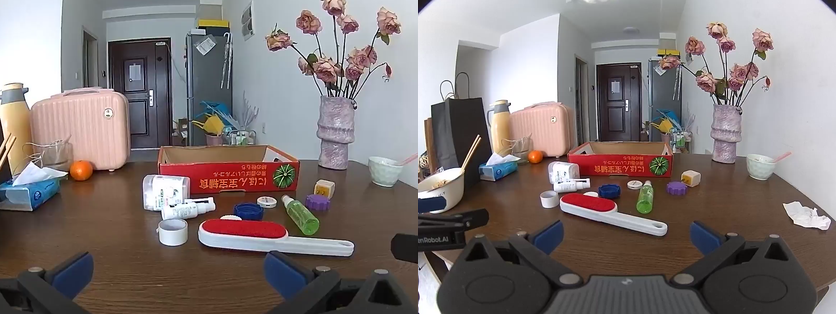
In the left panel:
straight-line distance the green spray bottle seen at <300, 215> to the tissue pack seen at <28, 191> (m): 0.527
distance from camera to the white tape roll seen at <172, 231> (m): 0.389
